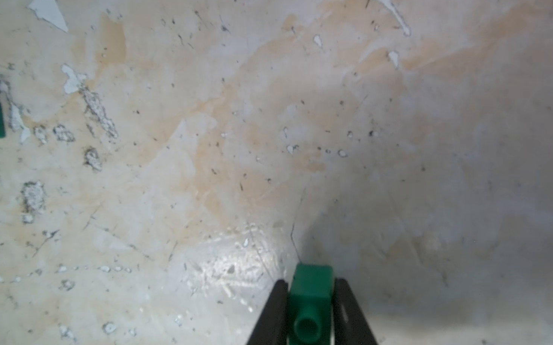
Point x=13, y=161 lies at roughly 133 mm from the camera.
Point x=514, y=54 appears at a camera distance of 78 mm.
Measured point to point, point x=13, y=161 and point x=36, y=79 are 39 mm apart.
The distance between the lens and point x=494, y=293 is 95 mm.
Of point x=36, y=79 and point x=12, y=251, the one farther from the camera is point x=12, y=251.
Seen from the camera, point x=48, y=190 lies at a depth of 132 mm.
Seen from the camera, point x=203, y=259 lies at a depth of 120 mm.
